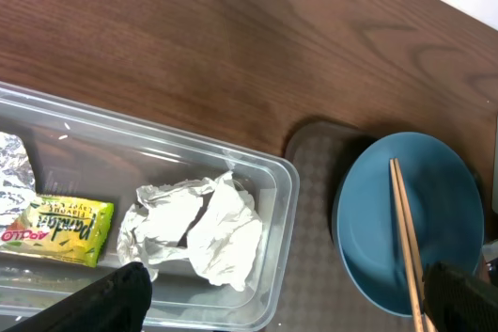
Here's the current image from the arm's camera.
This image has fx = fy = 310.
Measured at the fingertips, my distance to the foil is 27.6 cm.
